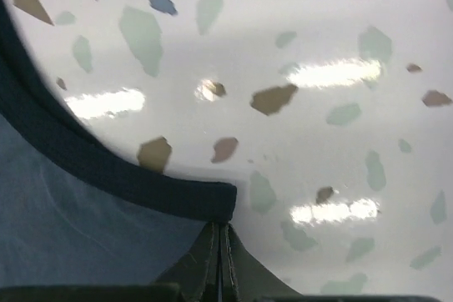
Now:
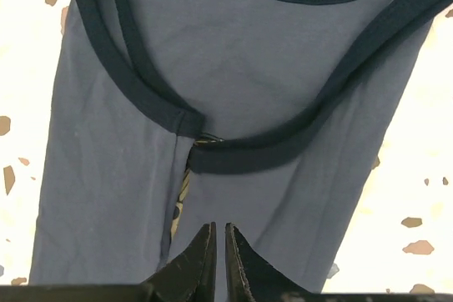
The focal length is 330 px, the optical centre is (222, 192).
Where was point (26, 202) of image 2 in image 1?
out of view
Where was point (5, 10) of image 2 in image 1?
out of view
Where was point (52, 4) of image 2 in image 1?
out of view
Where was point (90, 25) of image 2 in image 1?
out of view
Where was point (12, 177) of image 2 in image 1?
out of view
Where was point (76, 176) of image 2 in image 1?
out of view
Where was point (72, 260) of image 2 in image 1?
out of view
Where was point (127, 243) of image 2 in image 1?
out of view
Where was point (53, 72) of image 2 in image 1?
out of view
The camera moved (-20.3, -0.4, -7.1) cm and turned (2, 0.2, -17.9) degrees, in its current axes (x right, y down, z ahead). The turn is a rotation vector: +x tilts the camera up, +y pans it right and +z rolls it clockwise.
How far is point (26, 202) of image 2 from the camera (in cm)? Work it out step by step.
In image 1: out of view, so can't triangulate
Estimated depth ≈ 27.8 cm
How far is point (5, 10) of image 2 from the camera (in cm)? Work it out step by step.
In image 1: out of view, so can't triangulate
Estimated depth ≈ 24.3 cm
